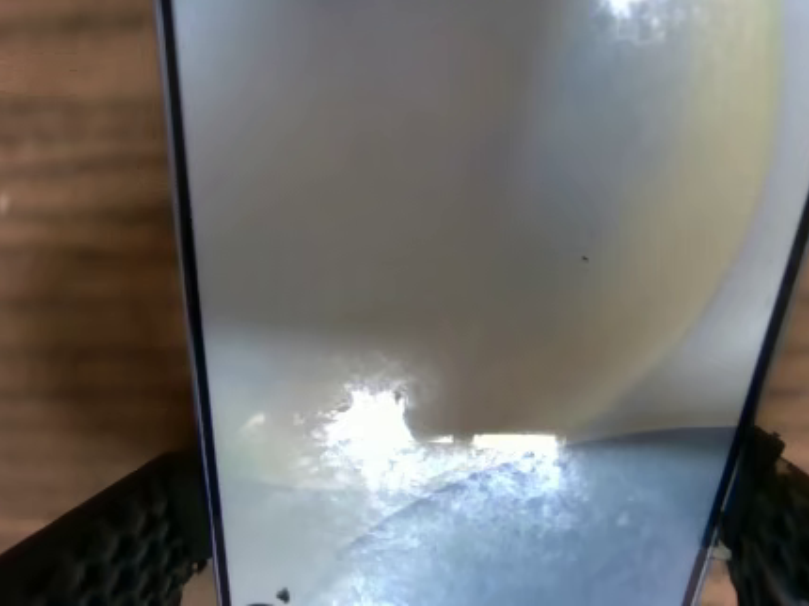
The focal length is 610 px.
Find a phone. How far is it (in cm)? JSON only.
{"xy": [507, 119], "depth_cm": 7.2}
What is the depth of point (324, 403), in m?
0.09
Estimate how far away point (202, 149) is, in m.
0.07
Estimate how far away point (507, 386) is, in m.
0.09
